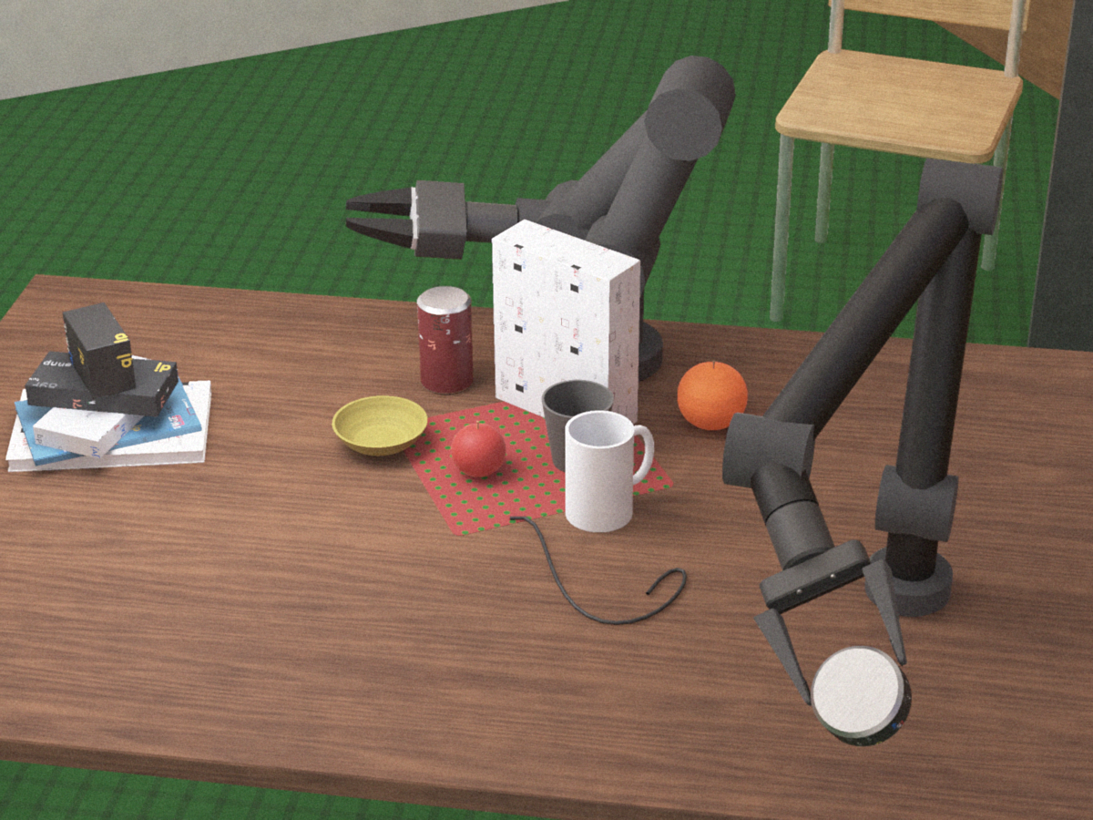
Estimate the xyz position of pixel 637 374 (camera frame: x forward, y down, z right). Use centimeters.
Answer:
(253.5, -4.2, 10.9)

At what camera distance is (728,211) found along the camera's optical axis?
4936 millimetres

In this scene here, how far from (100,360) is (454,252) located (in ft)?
1.58

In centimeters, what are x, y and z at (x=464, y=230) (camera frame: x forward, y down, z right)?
(265.0, -22.4, -10.3)

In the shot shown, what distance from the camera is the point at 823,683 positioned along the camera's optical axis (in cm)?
188.3

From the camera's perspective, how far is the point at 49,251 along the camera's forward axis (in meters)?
4.79

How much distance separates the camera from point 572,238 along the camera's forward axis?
2500 mm

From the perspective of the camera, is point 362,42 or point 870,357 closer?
point 870,357

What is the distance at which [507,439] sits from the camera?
2.54m

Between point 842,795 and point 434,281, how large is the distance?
9.111ft

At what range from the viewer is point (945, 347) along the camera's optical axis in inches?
84.69

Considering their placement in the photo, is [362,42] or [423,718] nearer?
[423,718]

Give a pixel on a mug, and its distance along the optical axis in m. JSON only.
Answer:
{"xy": [602, 469], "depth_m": 2.334}

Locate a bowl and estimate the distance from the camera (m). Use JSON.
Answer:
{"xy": [380, 425], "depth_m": 2.561}

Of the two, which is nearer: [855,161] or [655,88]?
[855,161]

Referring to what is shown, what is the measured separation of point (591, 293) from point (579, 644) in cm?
44.2

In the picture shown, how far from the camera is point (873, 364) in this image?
2683mm

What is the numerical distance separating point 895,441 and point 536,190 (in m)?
2.60

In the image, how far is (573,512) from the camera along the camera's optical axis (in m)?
2.38
